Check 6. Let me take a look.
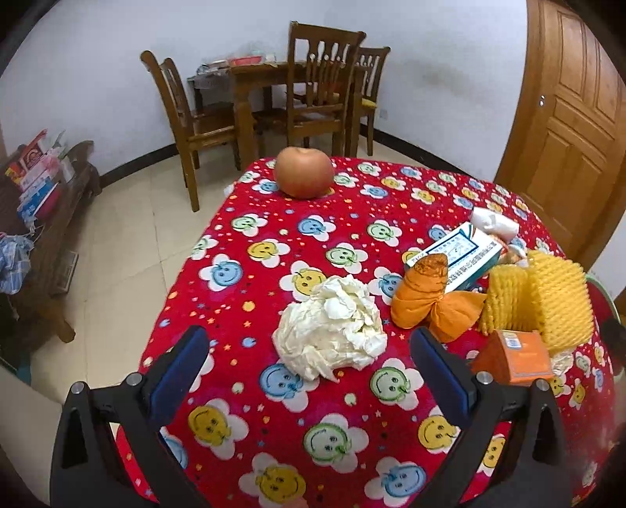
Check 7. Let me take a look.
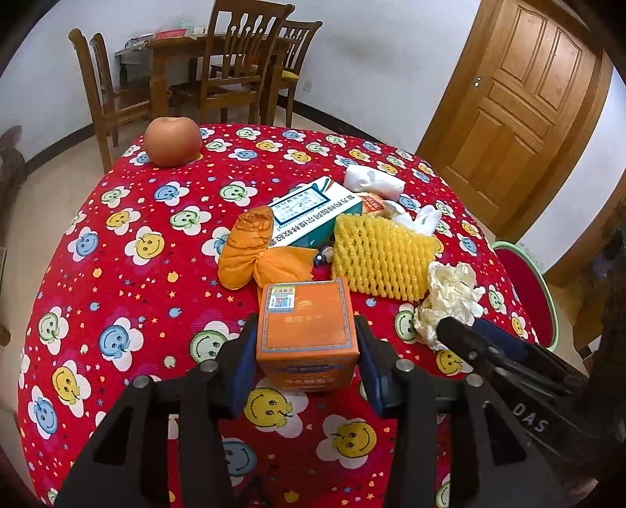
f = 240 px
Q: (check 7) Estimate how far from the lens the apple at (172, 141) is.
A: The apple at (172, 141) is at a depth of 21.9 cm.
